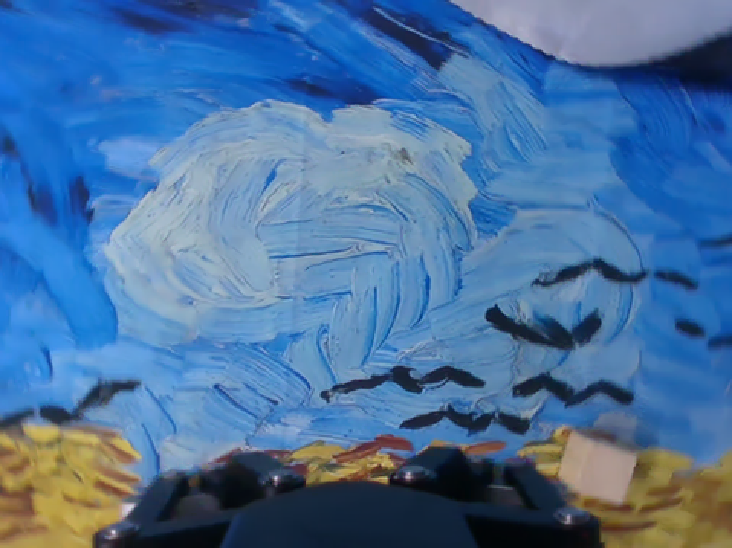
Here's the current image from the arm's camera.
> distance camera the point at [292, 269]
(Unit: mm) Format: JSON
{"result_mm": 426}
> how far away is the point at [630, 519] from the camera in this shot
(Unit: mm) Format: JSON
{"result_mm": 435}
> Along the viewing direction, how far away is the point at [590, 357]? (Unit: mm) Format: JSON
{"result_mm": 433}
